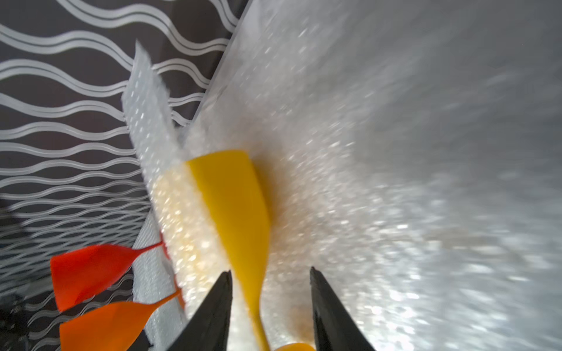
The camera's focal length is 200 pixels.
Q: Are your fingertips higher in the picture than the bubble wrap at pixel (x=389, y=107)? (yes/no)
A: No.
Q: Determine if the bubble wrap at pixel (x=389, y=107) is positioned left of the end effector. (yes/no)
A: No.
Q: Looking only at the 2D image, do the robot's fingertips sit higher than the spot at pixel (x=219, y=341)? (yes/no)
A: Yes.
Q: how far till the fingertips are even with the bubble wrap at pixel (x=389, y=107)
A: Approximately 5.0 cm.
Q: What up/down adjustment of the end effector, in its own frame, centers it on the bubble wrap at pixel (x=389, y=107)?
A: Up by 7.0 cm.
